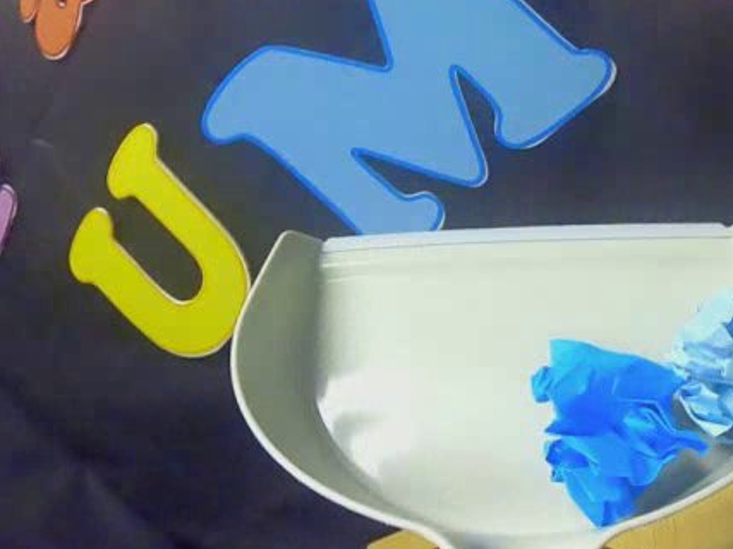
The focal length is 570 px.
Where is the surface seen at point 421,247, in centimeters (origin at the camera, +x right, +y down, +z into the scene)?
(2.0, -1.1, 20.4)

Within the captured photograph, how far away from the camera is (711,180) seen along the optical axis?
1.566ft

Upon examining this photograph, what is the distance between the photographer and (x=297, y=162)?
618 mm

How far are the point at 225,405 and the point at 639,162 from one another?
1.982 feet

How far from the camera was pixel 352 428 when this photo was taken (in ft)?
0.56

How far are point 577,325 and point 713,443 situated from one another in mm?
60

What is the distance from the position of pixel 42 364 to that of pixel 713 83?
1.02 metres

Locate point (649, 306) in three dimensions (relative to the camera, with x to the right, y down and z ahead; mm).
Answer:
(91, 10, 167)

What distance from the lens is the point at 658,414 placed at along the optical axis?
0.14m

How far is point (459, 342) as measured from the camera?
0.586 feet

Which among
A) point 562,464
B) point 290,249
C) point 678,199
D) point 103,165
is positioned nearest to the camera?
point 562,464

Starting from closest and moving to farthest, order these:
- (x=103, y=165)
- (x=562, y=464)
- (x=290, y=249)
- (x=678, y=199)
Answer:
(x=562, y=464)
(x=290, y=249)
(x=678, y=199)
(x=103, y=165)

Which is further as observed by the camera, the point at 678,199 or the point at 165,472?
the point at 165,472

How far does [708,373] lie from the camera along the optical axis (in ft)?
0.46

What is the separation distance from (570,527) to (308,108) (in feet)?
1.85

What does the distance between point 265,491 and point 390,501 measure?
0.68 metres

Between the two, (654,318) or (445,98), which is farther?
(445,98)

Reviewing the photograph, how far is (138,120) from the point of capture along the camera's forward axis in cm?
70.6

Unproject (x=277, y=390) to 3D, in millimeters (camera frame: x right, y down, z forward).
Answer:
(-29, 40, 174)

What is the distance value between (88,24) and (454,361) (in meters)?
0.88

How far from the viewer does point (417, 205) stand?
22.86 inches

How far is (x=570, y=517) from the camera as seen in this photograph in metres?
0.13

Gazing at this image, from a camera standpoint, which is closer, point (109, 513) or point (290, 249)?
point (290, 249)
